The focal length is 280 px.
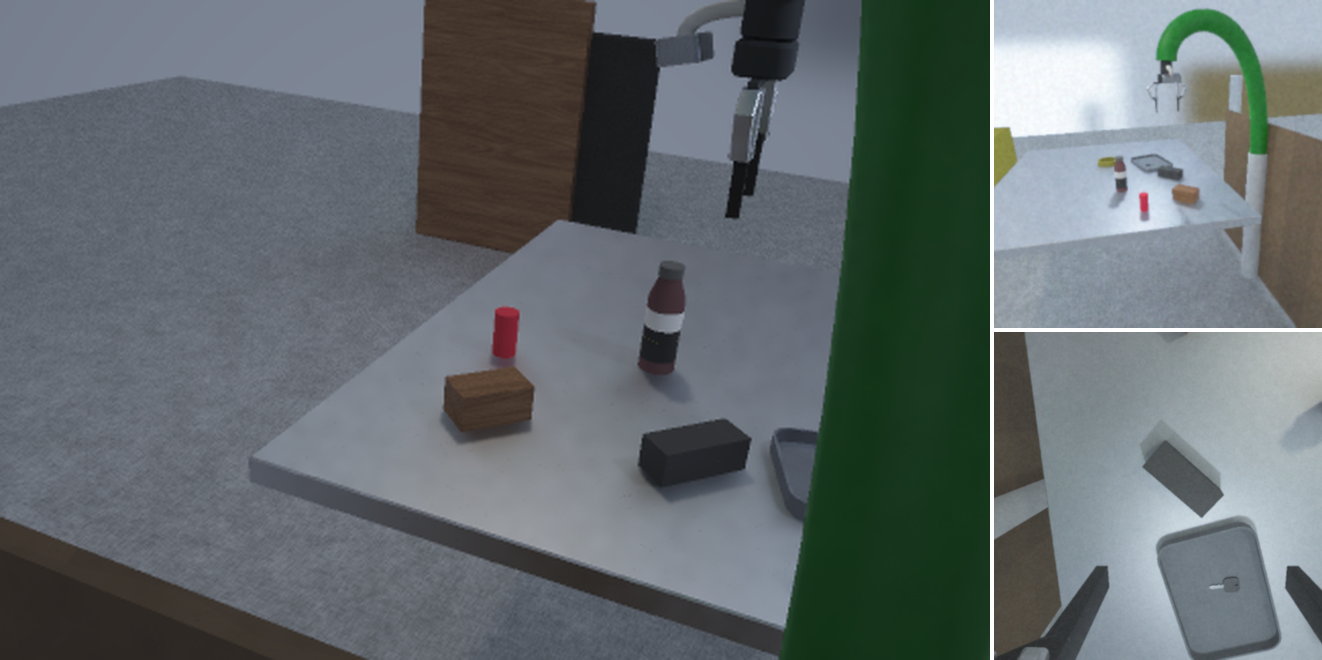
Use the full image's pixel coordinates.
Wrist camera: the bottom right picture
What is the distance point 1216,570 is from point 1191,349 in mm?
302

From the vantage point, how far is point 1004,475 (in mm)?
827

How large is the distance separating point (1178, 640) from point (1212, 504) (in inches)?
9.57

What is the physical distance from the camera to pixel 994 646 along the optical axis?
77.3 centimetres

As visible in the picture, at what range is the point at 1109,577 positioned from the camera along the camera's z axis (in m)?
0.43

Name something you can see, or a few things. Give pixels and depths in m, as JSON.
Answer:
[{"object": "tray", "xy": [1218, 609], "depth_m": 0.428}, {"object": "block", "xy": [1183, 479], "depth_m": 0.350}, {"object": "key", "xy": [1228, 585], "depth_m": 0.412}]

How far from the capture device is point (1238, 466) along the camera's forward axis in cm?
37.6

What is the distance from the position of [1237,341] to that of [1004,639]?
3.042 feet

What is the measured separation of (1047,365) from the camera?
0.37 m

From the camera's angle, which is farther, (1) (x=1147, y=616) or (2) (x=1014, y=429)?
(2) (x=1014, y=429)

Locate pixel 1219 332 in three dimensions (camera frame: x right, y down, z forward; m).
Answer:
(0.074, -0.199, 0.339)

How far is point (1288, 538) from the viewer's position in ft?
1.29

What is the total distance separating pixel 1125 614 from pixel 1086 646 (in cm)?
9.0

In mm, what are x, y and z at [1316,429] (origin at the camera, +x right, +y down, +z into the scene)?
(205, -86, 356)

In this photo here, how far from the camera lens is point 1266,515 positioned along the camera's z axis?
0.39 metres

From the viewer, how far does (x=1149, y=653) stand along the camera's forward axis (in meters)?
0.46

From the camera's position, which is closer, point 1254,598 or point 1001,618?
point 1254,598
